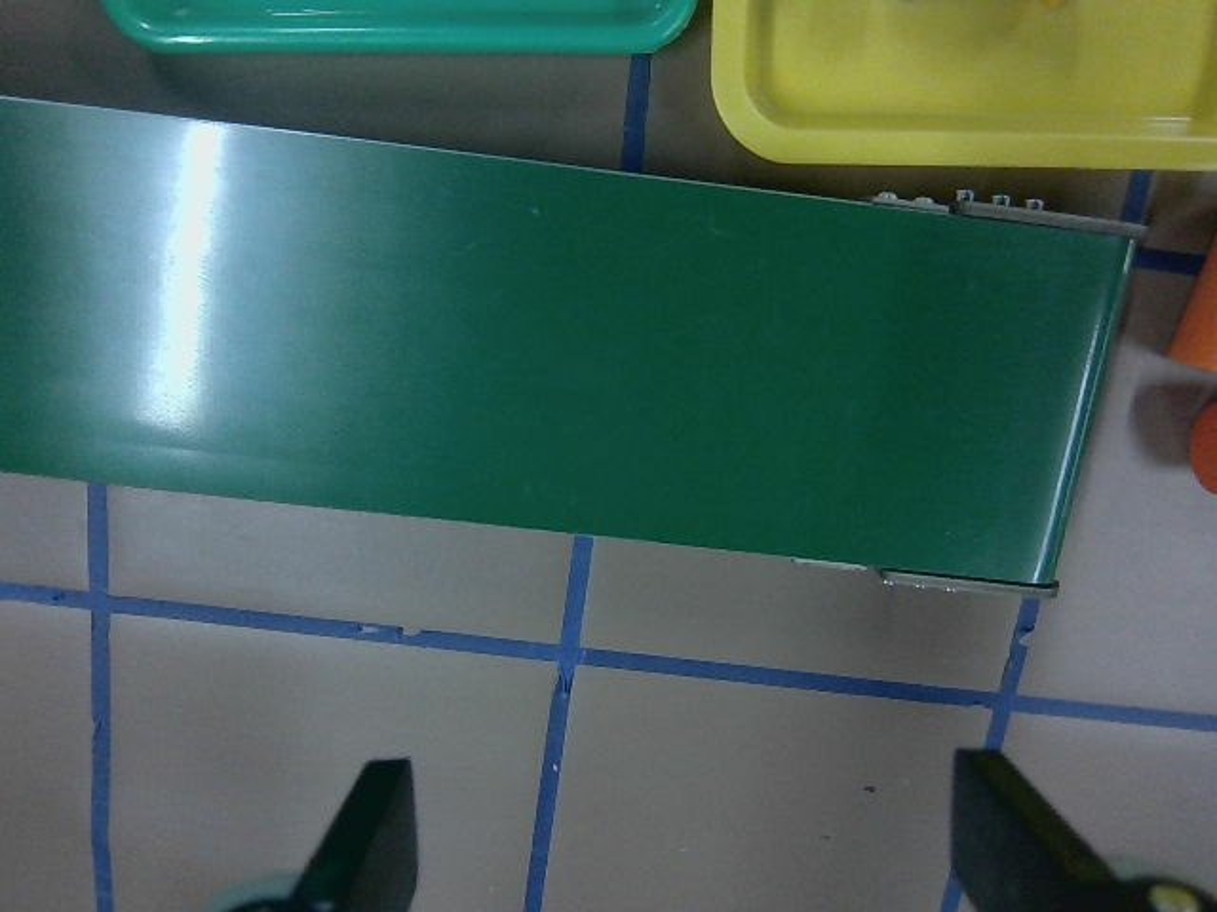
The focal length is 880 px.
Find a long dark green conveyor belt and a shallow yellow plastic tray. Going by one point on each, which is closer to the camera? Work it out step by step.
Long dark green conveyor belt: pixel (263, 314), depth ≈ 35.7 cm
Shallow yellow plastic tray: pixel (1071, 84), depth ≈ 39.8 cm
Comparison: 35.7 < 39.8
Closer: long dark green conveyor belt
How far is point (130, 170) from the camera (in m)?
0.343
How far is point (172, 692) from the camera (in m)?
0.475
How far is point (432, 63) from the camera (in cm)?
39.6
